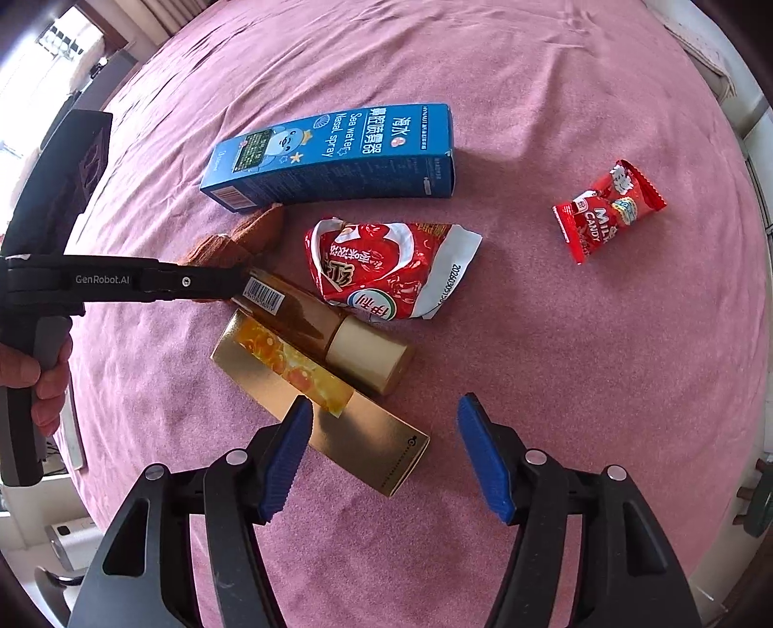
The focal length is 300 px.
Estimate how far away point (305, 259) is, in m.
0.187
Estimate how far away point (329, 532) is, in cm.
15.1
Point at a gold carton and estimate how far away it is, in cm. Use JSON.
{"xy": [355, 433], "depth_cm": 12.6}
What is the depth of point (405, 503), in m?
0.149
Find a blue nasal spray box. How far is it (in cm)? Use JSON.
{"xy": [390, 149], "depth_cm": 14.0}
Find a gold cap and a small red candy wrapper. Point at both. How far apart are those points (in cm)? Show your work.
Gold cap: at (363, 351), depth ≈ 14.4 cm
Small red candy wrapper: at (395, 269), depth ≈ 14.4 cm
Offset in the image plane ≈ 4.3 cm
Depth offset = 14.4 - 14.4 = 0.0 cm
Straight-line distance = √(offset in the image plane² + depth offset²) = √(4.3² + 0.0²) = 4.3 cm
